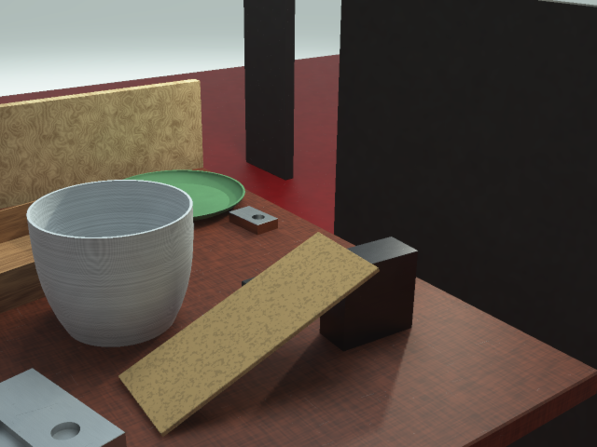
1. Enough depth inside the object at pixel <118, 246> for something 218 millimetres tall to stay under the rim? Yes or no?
No
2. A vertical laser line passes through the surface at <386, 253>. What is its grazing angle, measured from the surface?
Roughly 89°
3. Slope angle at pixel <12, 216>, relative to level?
Roughly 90°
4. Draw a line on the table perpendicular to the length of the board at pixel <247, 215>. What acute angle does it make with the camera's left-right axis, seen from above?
Roughly 43°
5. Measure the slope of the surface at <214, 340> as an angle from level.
Roughly 24°
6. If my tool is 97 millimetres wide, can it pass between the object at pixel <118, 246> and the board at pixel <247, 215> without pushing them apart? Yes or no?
Yes
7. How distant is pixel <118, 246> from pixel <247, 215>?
Roughly 393 millimetres
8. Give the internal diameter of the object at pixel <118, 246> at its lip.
Roughly 167 millimetres
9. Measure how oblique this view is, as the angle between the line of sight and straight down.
Roughly 67°
